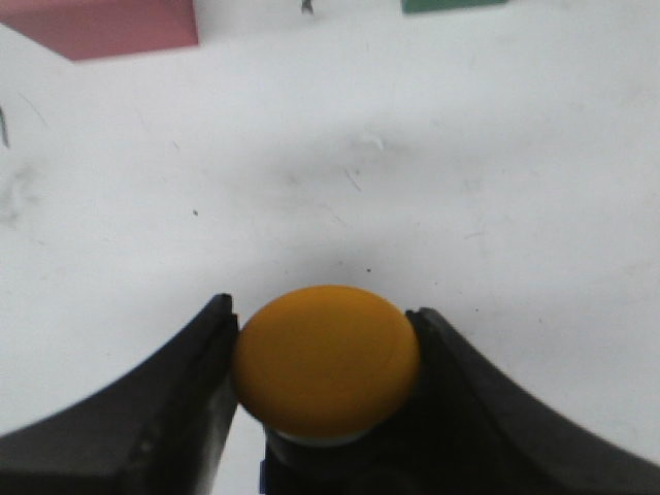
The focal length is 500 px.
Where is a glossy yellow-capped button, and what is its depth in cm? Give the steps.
Position in the image: (326, 363)
Endpoints: (233, 361), (419, 361)
Apparent size = 419 − 233 = 186 px
Actual size ≈ 3.7 cm
Distance = focal length × actual size / apparent size = 500 × 3.7 / 186 = 9.9 cm
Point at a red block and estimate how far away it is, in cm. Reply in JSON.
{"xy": [80, 30], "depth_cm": 20.0}
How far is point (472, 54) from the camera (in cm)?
23.7
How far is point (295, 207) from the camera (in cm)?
24.2
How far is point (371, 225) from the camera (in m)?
0.241
